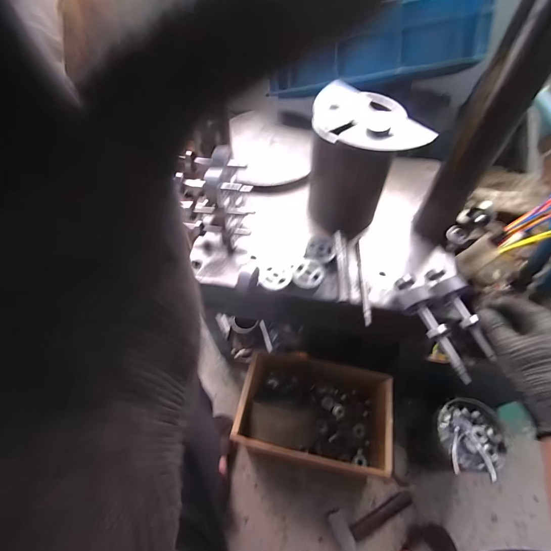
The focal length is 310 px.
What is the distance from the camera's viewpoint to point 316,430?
76.2 cm

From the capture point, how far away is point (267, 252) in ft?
1.952

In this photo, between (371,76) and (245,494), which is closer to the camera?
(371,76)

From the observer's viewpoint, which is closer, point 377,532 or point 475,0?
point 475,0

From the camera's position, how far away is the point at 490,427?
0.612m

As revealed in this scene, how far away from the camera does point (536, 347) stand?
0.323m

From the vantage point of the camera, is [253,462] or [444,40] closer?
[444,40]

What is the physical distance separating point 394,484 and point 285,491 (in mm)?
259

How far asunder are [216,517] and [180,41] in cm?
61.0

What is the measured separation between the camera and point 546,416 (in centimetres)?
30.0

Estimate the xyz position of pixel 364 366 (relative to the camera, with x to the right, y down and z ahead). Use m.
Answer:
(0.239, 0.245, 0.833)

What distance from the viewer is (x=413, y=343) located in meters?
0.786

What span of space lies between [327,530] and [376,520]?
0.369 ft

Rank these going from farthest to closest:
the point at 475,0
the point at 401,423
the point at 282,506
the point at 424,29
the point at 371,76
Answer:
the point at 401,423 > the point at 282,506 > the point at 371,76 > the point at 424,29 > the point at 475,0

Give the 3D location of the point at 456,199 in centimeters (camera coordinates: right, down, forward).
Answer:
(29.0, -12.2, 49.6)

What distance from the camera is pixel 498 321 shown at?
0.364 m

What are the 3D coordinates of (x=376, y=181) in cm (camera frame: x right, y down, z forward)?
(17.1, -15.9, 52.3)

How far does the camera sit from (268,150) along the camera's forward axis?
2.275 ft

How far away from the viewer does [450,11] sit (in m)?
0.539

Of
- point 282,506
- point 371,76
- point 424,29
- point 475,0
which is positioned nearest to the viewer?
point 475,0

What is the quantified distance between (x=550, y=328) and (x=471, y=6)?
1.794ft

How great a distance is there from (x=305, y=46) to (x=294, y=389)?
0.759 meters

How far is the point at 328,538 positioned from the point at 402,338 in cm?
48.0
